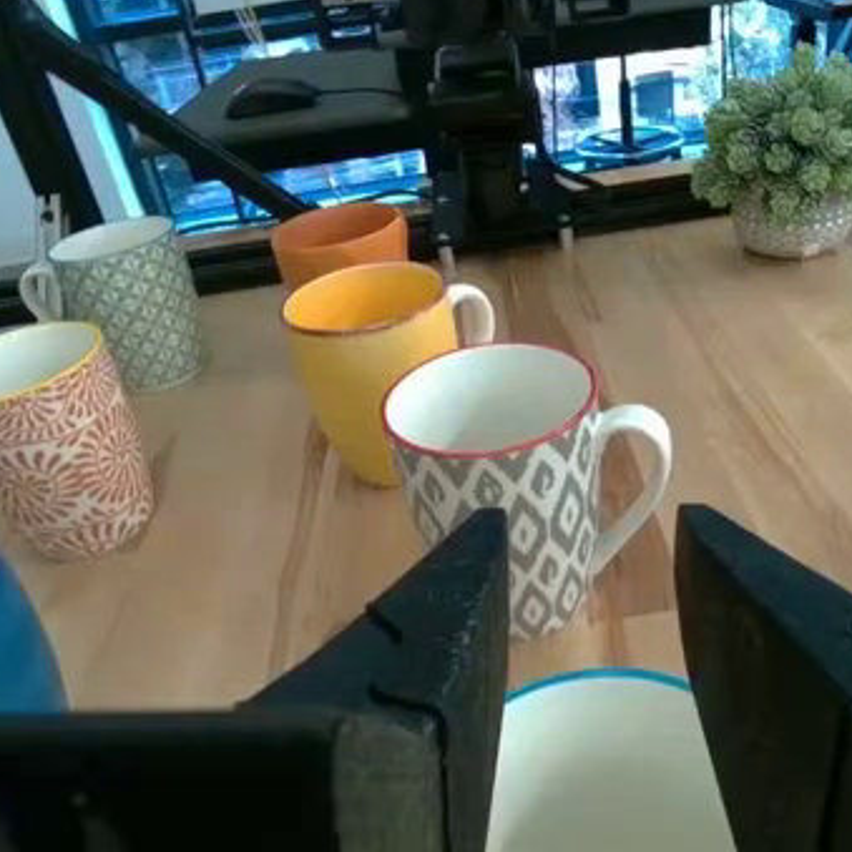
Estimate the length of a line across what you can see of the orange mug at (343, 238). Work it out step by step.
True span ≈ 8.5 cm
Endpoints: (277, 257), (406, 222)
Span in the image = √((406 − 277)² + (257 − 222)²) = 134 px
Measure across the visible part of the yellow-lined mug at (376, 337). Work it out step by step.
True span ≈ 10.1 cm
Endpoints: (320, 424), (423, 266)
Span in the image = √((423 − 320)² + (424 − 266)²) = 189 px
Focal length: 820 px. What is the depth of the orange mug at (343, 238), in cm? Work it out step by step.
Depth = focal length × true span ÷ span in the image = 820 × 8.5 ÷ 134 = 52.0 cm
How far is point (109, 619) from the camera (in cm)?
39.0
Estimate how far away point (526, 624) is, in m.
0.339
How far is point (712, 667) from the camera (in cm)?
8.8
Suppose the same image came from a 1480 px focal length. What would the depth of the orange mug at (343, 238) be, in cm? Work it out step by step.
Depth = focal length × true span ÷ span in the image = 1480 × 8.5 ÷ 134 = 93.9 cm
